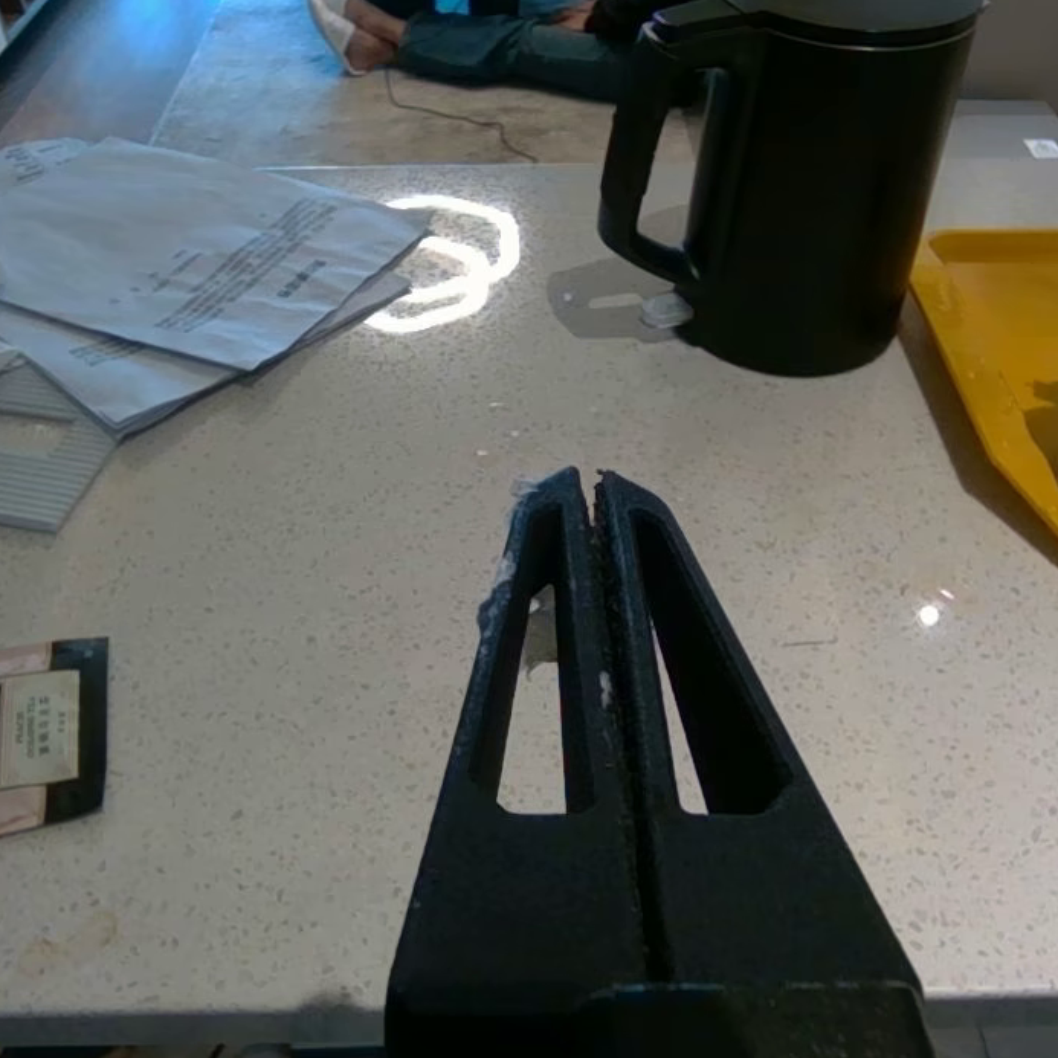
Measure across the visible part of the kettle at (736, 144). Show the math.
True span ≈ 16.8 cm
Opposite edges: (616, 112), (928, 197)
Span in the image = √((928 − 616)² + (197 − 112)²) = 323 px
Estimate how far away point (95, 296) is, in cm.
61.0
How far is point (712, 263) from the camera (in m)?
0.540
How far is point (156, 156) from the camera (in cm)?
74.5
